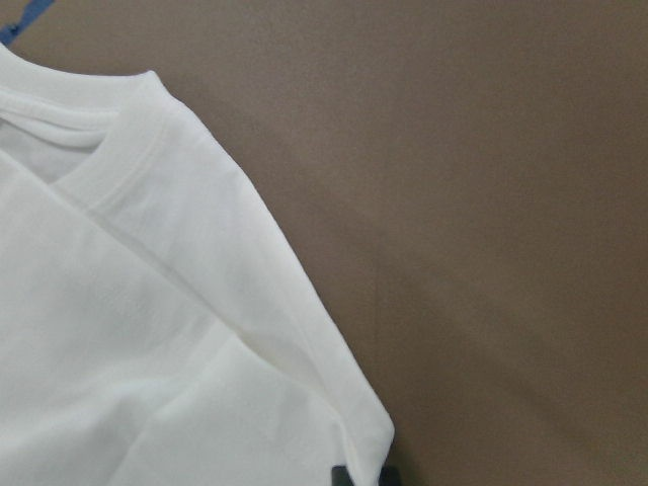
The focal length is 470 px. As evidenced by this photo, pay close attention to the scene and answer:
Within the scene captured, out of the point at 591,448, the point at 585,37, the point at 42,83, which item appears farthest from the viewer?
the point at 42,83

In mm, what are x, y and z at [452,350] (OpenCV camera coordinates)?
(51, 44, 189)

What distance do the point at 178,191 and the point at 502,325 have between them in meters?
0.15

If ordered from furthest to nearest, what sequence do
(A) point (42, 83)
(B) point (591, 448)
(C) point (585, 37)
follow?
1. (A) point (42, 83)
2. (C) point (585, 37)
3. (B) point (591, 448)

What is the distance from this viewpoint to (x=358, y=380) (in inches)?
7.16

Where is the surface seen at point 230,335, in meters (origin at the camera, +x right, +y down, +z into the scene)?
(-0.039, 0.039, 0.195)

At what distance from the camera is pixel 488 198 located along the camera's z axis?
0.20 m

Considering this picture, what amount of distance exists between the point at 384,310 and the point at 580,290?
78mm

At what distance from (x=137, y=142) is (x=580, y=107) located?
19.6 centimetres

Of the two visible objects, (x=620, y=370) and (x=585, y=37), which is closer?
(x=620, y=370)

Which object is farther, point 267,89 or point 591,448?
point 267,89

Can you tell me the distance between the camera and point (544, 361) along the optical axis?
184 mm

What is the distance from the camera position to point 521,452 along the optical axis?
0.18 metres

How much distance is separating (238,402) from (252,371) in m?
0.01

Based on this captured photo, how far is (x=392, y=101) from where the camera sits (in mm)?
209

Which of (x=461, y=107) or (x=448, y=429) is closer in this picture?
(x=448, y=429)

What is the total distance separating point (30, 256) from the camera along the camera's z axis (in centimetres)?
21.3

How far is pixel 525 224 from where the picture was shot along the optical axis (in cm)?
19.4

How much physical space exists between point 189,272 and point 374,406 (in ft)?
0.32

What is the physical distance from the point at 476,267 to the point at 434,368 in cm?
4.4

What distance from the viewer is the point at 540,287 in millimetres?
189

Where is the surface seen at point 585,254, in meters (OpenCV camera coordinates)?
(0.105, 0.005, 0.189)

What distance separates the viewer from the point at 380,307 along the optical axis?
195 millimetres
